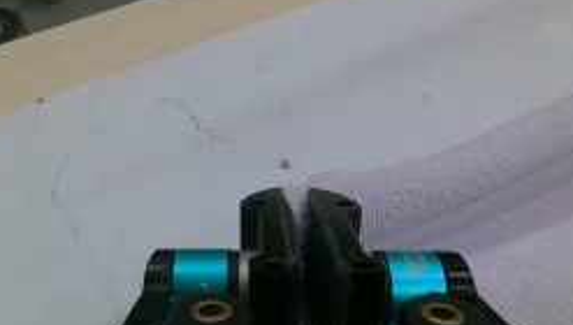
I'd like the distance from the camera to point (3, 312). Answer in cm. 16.9 centimeters
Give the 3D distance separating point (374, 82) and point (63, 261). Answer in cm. 17.1 centimeters
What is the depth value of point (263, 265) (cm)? 8.3 centimeters
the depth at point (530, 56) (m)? 0.288 meters
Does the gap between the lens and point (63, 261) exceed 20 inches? no
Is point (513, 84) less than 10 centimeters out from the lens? no
